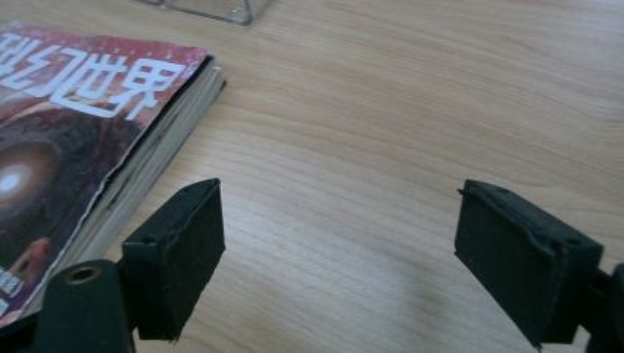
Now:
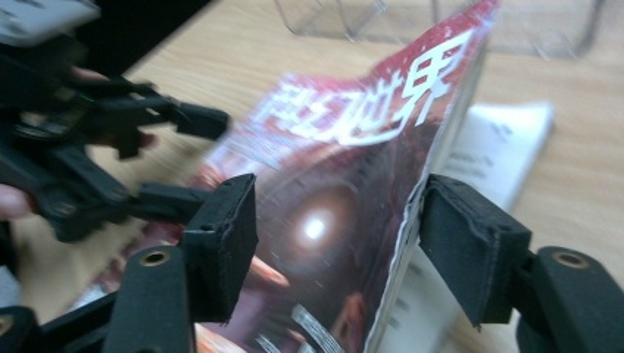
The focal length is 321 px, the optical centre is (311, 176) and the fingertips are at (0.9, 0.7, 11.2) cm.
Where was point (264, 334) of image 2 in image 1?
out of view
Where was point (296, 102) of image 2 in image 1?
[14, 51]
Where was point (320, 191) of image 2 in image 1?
[19, 146]
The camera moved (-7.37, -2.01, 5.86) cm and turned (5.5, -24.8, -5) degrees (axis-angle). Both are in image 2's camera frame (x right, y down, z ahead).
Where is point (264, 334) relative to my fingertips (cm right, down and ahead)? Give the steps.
In image 1: out of view, so can't triangulate
Estimated depth ≈ 13.6 cm
Right of the camera = (x - centre x) · depth / focal length = (264 - 311) · 13.6 / 321 = -2.0 cm
Down from the camera = (y - centre y) · depth / focal length = (334 - 176) · 13.6 / 321 = 6.7 cm
From the fingertips = (right, down, depth) - fingertips = (-2.0, 6.7, 13.6) - (0.9, 0.7, 11.2) = (-2.9, 6.0, 2.4) cm
Between the fingers? no
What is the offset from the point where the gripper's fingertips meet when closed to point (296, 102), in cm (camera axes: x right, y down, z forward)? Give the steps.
In image 1: (14, 51)
Lens distortion: small
With the camera's turn undone = (14, 51) rotated by (-5.5, 24.8, 5) degrees = (218, 95)
Parallax in x = 218 - 296 = -78 px
Pixels from centre = 218 - 311 = -93 px
Depth = (focal length · move right - pixels from centre · move ahead) / parallax = (321 · (-7.37) - (-93) · 5.86) / (-78) = (-2365.77 - (-544.98)) / (-78) = -1820.79 / (-78) = 23.3 cm
Right of the camera = (x - centre x) · depth / focal length = (296 - 311) · 23.3 / 321 = -1.1 cm
Down from the camera = (y - centre y) · depth / focal length = (102 - 176) · 23.3 / 321 = -5.4 cm
From the fingertips = (right, down, depth) - fingertips = (-1.1, -5.4, 23.3) - (0.9, 0.7, 11.2) = (-2.0, -6.1, 12.1) cm
Between the fingers? no
